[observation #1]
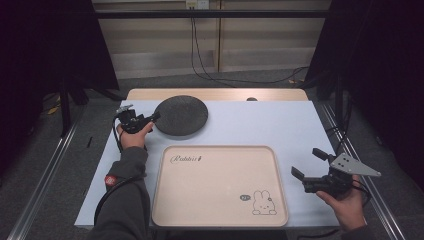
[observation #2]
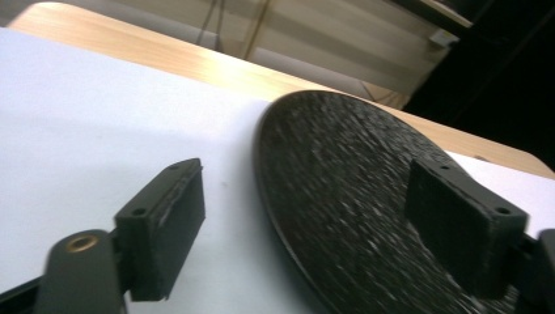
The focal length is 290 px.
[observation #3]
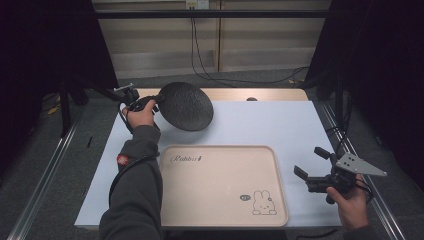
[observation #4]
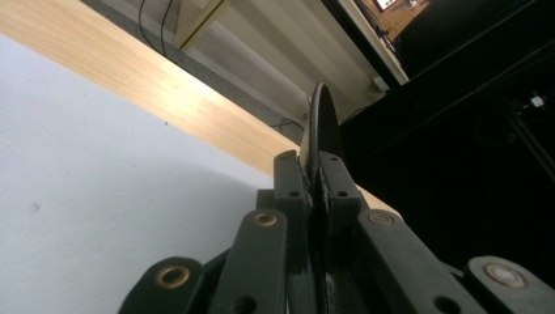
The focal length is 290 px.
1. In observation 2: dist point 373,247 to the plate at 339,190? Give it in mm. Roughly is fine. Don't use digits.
Forty millimetres
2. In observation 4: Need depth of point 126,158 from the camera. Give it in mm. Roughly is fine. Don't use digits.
One hundred eighty-six millimetres
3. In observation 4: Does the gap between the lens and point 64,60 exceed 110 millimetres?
Yes
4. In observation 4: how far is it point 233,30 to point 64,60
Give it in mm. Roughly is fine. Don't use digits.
One thousand two hundred eighty-three millimetres
